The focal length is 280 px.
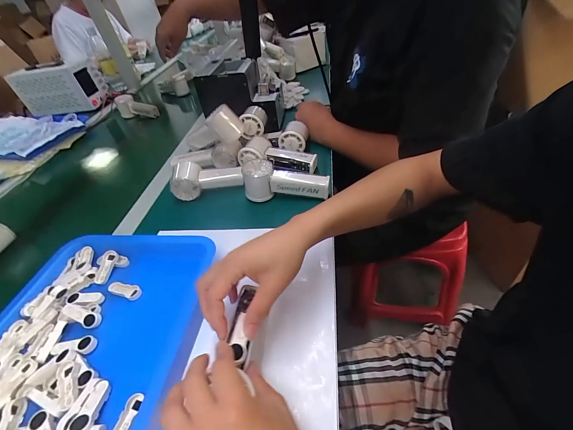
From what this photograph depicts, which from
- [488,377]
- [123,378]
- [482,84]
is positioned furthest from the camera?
[482,84]

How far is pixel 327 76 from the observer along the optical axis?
3.419 feet

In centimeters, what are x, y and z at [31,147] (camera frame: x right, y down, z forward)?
(-70.2, -18.4, 75.9)

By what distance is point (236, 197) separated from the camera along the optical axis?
519mm

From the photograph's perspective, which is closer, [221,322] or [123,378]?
[221,322]

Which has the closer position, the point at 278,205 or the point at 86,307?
the point at 86,307

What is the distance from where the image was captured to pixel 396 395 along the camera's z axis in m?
0.368

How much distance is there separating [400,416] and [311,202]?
1.069 feet

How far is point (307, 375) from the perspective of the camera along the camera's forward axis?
0.286m

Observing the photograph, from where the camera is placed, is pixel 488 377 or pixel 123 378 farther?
pixel 488 377

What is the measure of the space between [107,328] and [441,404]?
44.5 cm

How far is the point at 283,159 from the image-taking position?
536mm

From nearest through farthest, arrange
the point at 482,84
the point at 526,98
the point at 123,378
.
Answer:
the point at 123,378
the point at 482,84
the point at 526,98

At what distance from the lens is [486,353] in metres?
0.364

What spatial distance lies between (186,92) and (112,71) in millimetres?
404

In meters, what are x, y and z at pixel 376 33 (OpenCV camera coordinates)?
(0.135, -0.272, 0.413)

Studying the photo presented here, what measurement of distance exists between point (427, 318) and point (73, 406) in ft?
3.149

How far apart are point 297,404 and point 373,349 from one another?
7.65 inches

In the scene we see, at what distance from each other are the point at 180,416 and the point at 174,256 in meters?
0.247

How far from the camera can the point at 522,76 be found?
2.251ft

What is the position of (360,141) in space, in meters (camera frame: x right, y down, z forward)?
(0.148, -0.148, 0.554)

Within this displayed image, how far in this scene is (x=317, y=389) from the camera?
27.1cm

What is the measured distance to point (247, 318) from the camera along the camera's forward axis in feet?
0.896
